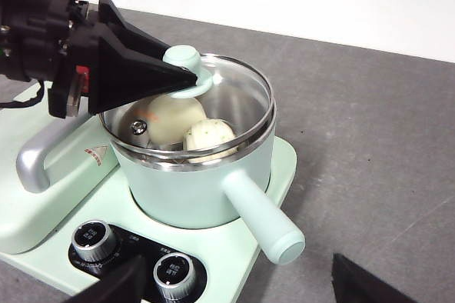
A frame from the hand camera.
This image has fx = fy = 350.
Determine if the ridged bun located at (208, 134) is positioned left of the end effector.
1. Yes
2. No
1. Yes
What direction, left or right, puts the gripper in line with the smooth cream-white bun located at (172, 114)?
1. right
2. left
2. left
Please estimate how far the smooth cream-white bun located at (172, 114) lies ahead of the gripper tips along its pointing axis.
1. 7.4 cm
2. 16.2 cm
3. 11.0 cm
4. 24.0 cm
4. 24.0 cm
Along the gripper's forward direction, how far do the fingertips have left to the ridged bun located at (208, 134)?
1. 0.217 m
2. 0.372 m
1. 0.217 m
